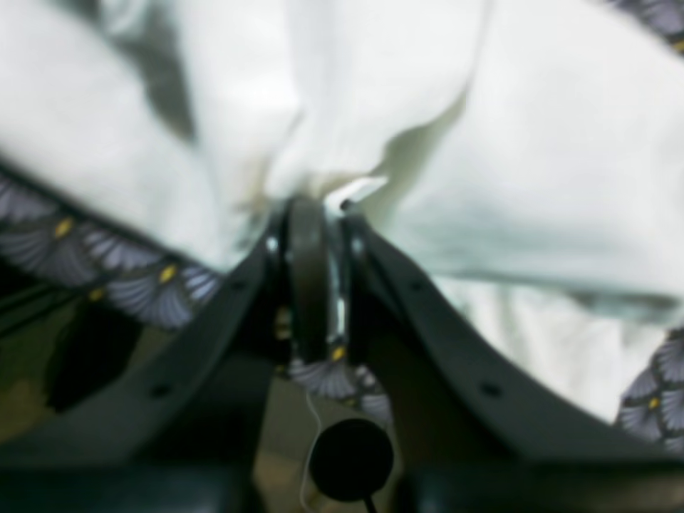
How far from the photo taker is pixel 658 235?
165 mm

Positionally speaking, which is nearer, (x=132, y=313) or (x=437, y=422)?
(x=437, y=422)

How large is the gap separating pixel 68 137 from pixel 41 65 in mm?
24

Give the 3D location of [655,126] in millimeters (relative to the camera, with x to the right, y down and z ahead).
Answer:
(129, -54, 164)

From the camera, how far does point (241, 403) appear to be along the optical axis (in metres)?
0.078

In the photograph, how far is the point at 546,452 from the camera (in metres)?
0.047

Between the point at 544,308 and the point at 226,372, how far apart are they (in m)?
0.157

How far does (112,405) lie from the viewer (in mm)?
54

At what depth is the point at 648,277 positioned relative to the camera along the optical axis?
0.166 metres

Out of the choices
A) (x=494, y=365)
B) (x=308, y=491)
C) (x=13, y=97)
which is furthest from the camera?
(x=308, y=491)

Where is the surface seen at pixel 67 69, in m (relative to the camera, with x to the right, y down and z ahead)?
(-0.092, -0.063, 0.127)

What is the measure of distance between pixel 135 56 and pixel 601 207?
0.598ft

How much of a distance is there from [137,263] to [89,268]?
0.056ft

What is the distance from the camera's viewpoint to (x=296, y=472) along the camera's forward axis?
3.300 feet

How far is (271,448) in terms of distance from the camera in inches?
38.88

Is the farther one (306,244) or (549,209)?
(549,209)

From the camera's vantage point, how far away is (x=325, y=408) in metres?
0.999

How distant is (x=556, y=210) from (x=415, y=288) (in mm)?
99

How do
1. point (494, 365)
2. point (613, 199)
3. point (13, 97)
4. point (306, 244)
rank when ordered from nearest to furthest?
point (494, 365) < point (306, 244) < point (13, 97) < point (613, 199)

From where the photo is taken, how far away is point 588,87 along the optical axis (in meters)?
0.158

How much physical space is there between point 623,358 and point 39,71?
10.49 inches

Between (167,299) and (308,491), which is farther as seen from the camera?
(308,491)

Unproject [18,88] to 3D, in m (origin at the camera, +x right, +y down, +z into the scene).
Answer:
(-0.107, -0.055, 0.125)
